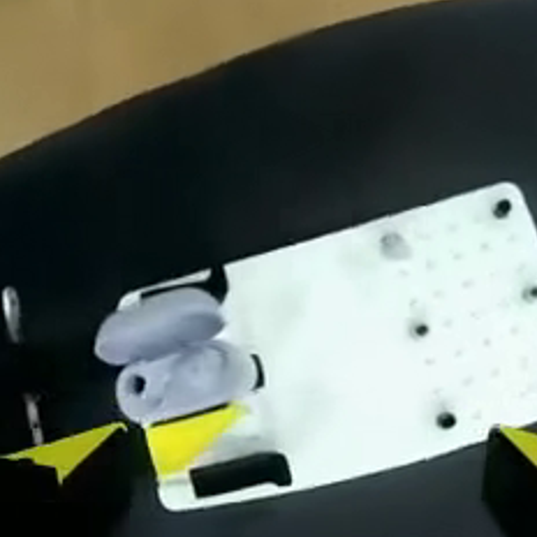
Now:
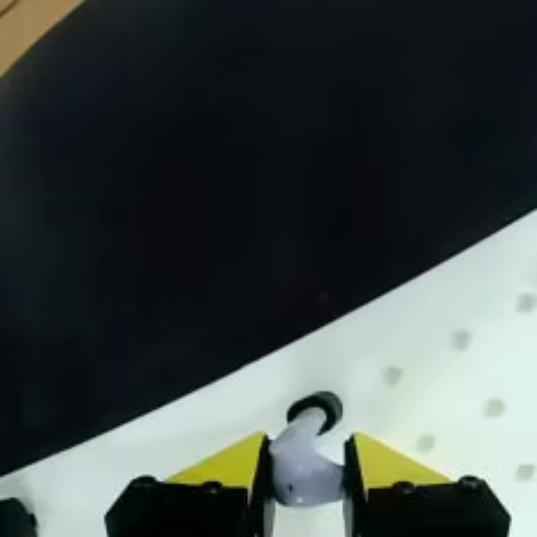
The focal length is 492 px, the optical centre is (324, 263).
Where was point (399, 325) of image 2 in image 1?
[426, 218]
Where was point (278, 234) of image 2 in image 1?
[382, 179]
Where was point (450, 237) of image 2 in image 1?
[449, 193]
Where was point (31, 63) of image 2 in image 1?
[246, 66]
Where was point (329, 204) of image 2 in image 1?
[404, 172]
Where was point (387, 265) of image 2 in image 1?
[423, 199]
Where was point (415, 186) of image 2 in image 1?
[439, 172]
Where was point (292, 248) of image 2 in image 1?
[387, 186]
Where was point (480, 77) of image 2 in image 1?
[472, 136]
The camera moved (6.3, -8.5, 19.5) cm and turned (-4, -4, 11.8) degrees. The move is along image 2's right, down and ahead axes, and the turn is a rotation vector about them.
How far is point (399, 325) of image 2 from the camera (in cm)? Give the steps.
In image 1: (426, 218)
Lens distortion: small
With the camera's turn undone = (426, 218) rotated by (4, 4, -11.8) degrees = (448, 158)
Disparity in y = 158 - 325 = -167 px
Pixels from centre = 158 - 263 = -105 px
Depth = (focal length · move down - pixels from centre · move ahead) / disparity = (492 · (-8.5) - (-105) · 19.5) / (-167) = (-4182 - (-2047.5)) / (-167) = -2134.5 / (-167) = 12.8 cm
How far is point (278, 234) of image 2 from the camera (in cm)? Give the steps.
In image 1: (382, 179)
Lens distortion: small
With the camera's turn undone = (382, 179) rotated by (4, 4, -11.8) degrees = (396, 128)
Disparity in x = 396 - 278 = 118 px
Pixels from centre = 396 - 324 = 72 px
Depth = (focal length · move right - pixels from centre · move ahead) / disparity = (492 · 6.3 - 72 · 19.5) / 118 = (3099.6 - 1404) / 118 = 1695.6 / 118 = 14.4 cm
